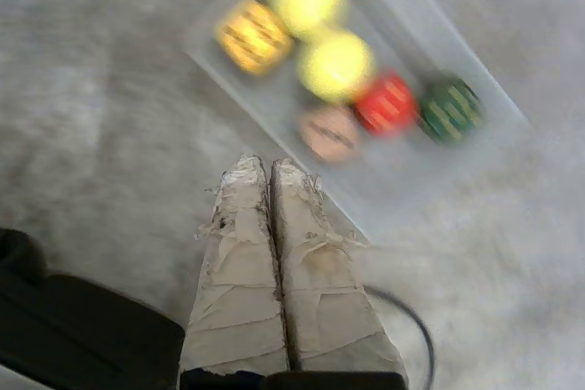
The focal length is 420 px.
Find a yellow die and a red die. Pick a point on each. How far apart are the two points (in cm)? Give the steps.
Yellow die: at (253, 39), depth ≈ 37.2 cm
Red die: at (386, 107), depth ≈ 38.8 cm
Gap across the image ≈ 13.7 cm
Depth gap = 38.8 − 37.2 = 1.6 cm
Distance = √(gap across the image² + depth gap²) = √(13.7² + 1.6²) = 13.8 cm
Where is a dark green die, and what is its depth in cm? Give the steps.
Position in the image: (449, 105)
Edges: (429, 90), (468, 132)
Apparent size = √((468 − 429)² + (132 − 90)²) = 57 px
Actual size ≈ 5.4 cm
Distance = focal length × actual size ÷ apparent size = 420 × 5.4 ÷ 57 = 39.8 cm
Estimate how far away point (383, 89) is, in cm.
38.4
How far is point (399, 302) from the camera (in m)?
0.517
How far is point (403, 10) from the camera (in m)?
0.388
